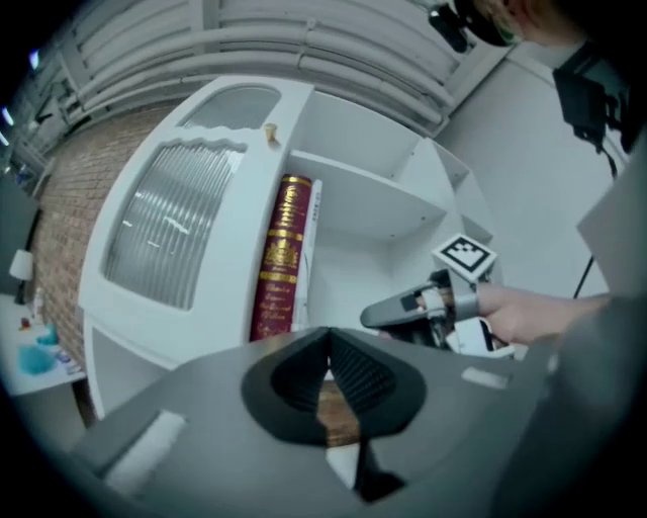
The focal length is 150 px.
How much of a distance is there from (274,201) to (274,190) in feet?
0.05

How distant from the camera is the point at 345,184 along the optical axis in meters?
0.29

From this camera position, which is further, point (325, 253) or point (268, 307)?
point (325, 253)

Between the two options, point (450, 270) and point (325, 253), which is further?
point (325, 253)

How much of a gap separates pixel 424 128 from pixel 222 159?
1.34 meters

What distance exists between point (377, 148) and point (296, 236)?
51.2cm

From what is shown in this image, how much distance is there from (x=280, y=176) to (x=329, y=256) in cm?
28.1

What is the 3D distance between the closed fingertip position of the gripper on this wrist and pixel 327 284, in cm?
32.0

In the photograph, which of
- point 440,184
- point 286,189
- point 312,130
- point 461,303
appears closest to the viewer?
point 461,303

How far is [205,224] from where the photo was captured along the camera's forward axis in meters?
0.15

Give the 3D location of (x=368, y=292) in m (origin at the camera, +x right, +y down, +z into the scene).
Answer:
(0.131, 0.121, 0.455)

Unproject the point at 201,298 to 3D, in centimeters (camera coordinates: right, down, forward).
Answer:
(-12.8, 4.7, 12.9)

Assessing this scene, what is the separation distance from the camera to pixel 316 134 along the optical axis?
0.45 meters

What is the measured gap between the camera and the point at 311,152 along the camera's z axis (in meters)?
0.52

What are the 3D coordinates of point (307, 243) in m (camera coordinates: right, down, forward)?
(-0.024, -0.014, 0.201)

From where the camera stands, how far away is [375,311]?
0.519ft

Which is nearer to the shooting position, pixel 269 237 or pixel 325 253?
pixel 269 237

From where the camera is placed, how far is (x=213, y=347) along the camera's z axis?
0.391 feet

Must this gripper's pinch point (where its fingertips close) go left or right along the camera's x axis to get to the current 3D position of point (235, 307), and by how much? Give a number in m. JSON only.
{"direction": "left", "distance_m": 0.100}

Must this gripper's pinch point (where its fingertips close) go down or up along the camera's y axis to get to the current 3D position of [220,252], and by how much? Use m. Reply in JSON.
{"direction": "up", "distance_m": 0.055}

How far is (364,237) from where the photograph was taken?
1.651 ft

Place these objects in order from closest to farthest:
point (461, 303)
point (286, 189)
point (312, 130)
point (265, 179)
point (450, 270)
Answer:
point (461, 303)
point (450, 270)
point (265, 179)
point (286, 189)
point (312, 130)

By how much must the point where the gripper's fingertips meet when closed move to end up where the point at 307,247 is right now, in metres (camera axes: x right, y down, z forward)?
(-0.032, -0.062, 0.089)

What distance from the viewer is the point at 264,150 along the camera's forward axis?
0.638 ft

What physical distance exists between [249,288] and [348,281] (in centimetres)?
33.7

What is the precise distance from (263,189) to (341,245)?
325 mm

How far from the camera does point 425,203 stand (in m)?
0.31
